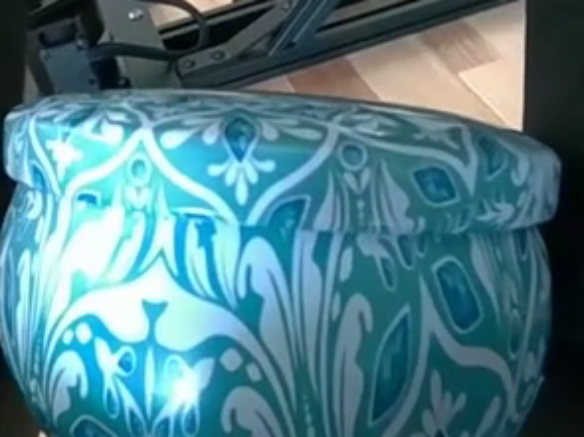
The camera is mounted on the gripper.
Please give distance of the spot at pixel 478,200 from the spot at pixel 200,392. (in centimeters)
Around 3.2 centimeters, point to point.
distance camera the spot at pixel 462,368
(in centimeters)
About 6.7 centimeters.
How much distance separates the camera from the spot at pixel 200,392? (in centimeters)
About 6.0 centimeters.
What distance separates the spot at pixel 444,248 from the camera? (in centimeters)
The spot at pixel 444,248 sits about 6.6 centimeters away.
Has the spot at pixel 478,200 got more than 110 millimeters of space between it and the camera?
No
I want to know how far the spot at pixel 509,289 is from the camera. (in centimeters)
Approximately 7.0 centimeters.
